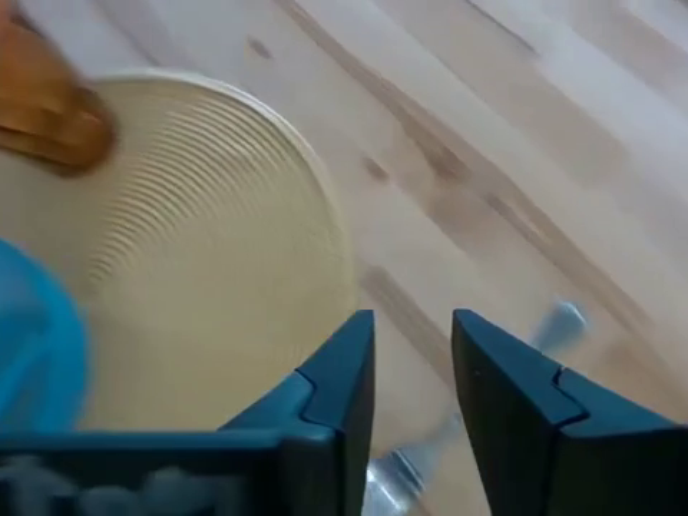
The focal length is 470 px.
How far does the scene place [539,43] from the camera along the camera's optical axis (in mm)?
324

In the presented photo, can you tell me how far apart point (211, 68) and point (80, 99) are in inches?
3.73

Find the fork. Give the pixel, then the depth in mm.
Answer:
(556, 326), 270 mm

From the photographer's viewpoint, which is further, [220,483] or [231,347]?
[231,347]

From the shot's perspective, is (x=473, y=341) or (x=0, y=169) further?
(x=0, y=169)

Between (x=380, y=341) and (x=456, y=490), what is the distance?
9.2 centimetres

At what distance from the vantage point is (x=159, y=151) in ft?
1.133

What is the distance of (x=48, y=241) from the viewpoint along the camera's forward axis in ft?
1.111

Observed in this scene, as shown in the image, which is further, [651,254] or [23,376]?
[23,376]

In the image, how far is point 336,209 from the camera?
0.308m

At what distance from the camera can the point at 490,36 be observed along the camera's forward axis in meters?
0.332

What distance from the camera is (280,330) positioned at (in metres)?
0.294

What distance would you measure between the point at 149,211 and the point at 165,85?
0.101m

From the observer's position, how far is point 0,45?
0.248 m

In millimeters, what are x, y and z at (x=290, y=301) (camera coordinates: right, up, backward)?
(-33, -27, -298)

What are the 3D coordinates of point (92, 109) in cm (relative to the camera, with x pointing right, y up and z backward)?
(-16.8, 9.9, -32.5)

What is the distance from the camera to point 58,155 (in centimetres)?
31.9

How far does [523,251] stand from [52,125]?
0.987 ft
